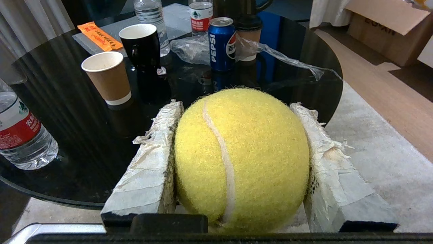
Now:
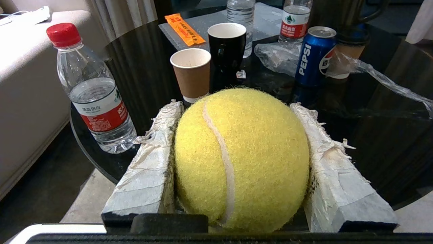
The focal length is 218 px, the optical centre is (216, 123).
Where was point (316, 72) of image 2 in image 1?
[225, 58]
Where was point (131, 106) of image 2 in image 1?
[50, 120]
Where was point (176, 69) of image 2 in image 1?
[90, 74]
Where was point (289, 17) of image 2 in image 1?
[194, 13]
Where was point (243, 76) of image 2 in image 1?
[163, 72]
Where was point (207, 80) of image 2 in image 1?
[125, 80]
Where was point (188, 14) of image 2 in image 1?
[104, 21]
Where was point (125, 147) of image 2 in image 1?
[46, 160]
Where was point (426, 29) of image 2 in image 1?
[322, 14]
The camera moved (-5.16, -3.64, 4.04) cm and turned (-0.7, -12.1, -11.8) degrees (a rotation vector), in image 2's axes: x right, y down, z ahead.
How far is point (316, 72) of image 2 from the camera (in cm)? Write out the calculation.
In image 1: (225, 58)
Lens distortion: small
With the camera's turn undone = (225, 58) rotated by (0.7, 12.1, 11.8) degrees = (286, 61)
Shift in x = 286 - 316 = -30 px
Pixels from centre = 286 - 216 = 70 px
Depth = (focal length * move right - pixels from centre * move ahead) / shift = (218 * (-5.16) - 70 * 4.04) / (-30) = (-1124.88 - 282.8) / (-30) = -1407.68 / (-30) = 46.9 cm
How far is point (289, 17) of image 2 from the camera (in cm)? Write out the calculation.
In image 1: (194, 13)
Lens distortion: small
With the camera's turn undone = (194, 13) rotated by (0.7, 12.1, 11.8) degrees = (264, 11)
Shift in x = 264 - 289 = -25 px
Pixels from centre = 264 - 216 = 48 px
Depth = (focal length * move right - pixels from centre * move ahead) / shift = (218 * (-5.16) - 48 * 4.04) / (-25) = (-1124.88 - 193.92) / (-25) = -1318.8 / (-25) = 52.8 cm
